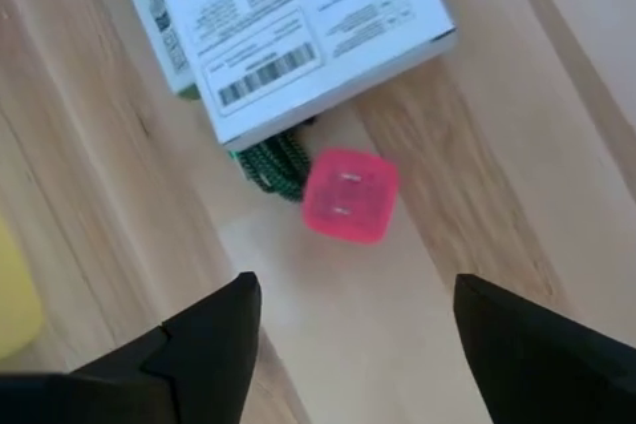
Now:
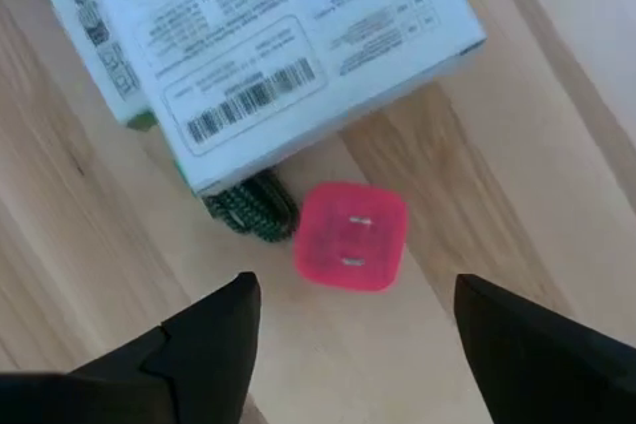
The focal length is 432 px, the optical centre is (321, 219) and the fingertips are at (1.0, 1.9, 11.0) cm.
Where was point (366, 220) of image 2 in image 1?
[357, 177]
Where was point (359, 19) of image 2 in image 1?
[351, 12]
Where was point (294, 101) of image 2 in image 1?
[298, 76]
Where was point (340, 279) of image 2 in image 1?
[342, 232]
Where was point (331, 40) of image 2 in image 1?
[329, 28]
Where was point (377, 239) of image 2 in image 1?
[372, 198]
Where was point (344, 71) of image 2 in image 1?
[338, 53]
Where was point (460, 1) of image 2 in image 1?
out of view
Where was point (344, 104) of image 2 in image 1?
[338, 79]
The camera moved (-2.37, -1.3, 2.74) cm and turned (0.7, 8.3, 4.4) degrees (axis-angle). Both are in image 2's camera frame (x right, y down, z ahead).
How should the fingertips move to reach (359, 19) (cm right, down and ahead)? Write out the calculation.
Same point in image 1: (351, 12)
Lens distortion: small
Without the rotation = (351, 12) rotated by (-0.7, -8.3, -4.4) degrees = (273, 19)
Disparity in x = 273 - 359 = -86 px
Pixels from centre = 273 - 321 = -48 px
Depth = (focal length · move right - pixels from centre · move ahead) / disparity = (432 · (-2.37) - (-48) · 2.74) / (-86) = (-1023.84 - (-131.52)) / (-86) = -892.32 / (-86) = 10.4 cm
Right of the camera = (x - centre x) · depth / focal length = (359 - 321) · 10.4 / 432 = 0.9 cm
Down from the camera = (y - centre y) · depth / focal length = (19 - 219) · 10.4 / 432 = -4.8 cm
From the fingertips = (right, down, depth) - fingertips = (0.9, -4.8, 10.4) - (1.0, 1.9, 11.0) = (-0.1, -6.7, -0.6) cm
Between the fingers? no
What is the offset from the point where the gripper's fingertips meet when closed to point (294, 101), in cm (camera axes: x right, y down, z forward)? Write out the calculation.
Same point in image 1: (298, 76)
Lens distortion: small
Without the rotation = (298, 76) rotated by (-0.7, -8.3, -4.4) degrees = (224, 84)
Disparity in x = 224 - 294 = -70 px
Pixels from centre = 224 - 321 = -97 px
Depth = (focal length · move right - pixels from centre · move ahead) / disparity = (432 · (-2.37) - (-97) · 2.74) / (-70) = (-1023.84 - (-265.78)) / (-70) = -758.06 / (-70) = 10.8 cm
Right of the camera = (x - centre x) · depth / focal length = (294 - 321) · 10.8 / 432 = -0.7 cm
Down from the camera = (y - centre y) · depth / focal length = (101 - 219) · 10.8 / 432 = -3.0 cm
From the fingertips = (right, down, depth) - fingertips = (-0.7, -3.0, 10.8) - (1.0, 1.9, 11.0) = (-1.7, -4.9, -0.2) cm
Between the fingers? no
